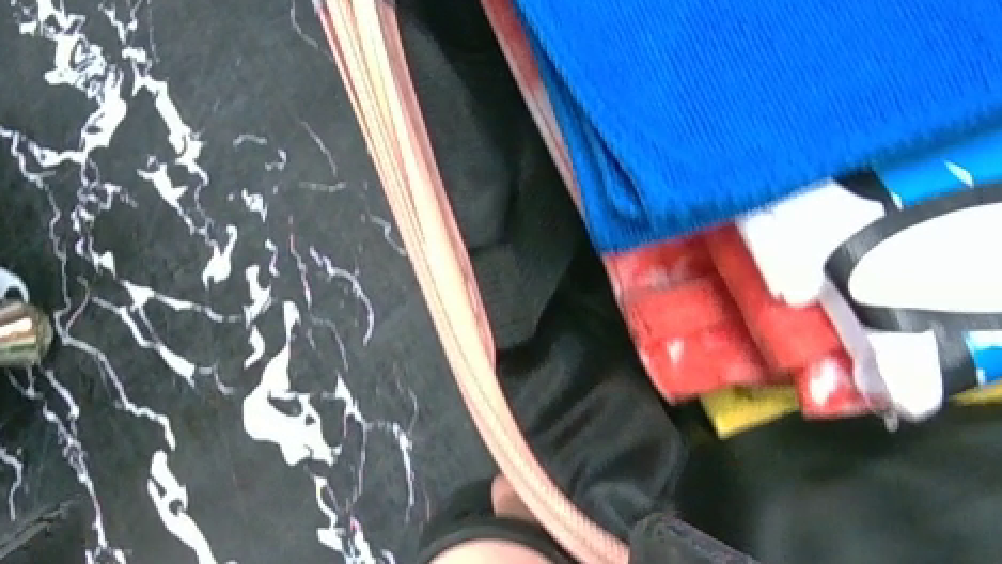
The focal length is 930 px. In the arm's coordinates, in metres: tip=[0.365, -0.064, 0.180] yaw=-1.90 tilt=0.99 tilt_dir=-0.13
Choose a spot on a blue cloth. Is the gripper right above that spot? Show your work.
Blue cloth: at (778, 37)
Going straight down, the gripper lands at: (468, 518)
Gap right in the image ≈ 0.073 m
Gap up in the image ≈ 0.096 m
Image right, in the arm's axes = (cos(yaw), sin(yaw)) = (cos(-1.90), sin(-1.90)) = (-0.323, -0.946)
Image up, in the arm's axes = (-sin(yaw), cos(yaw)) = (0.946, -0.323)
Move = gap right × image right + gap up × image up = 0.073 × (-0.323, -0.946) + 0.096 × (0.946, -0.323) = (0.067, -0.100) m
Target = tip + move = (0.365, -0.064) + (0.067, -0.100) = (0.432, -0.164) m
Length of the move = √(0.067² + (-0.100)²) = 0.120 m
Lined up (within 0.02 m)? 0.120 ≥ 0.02, so no
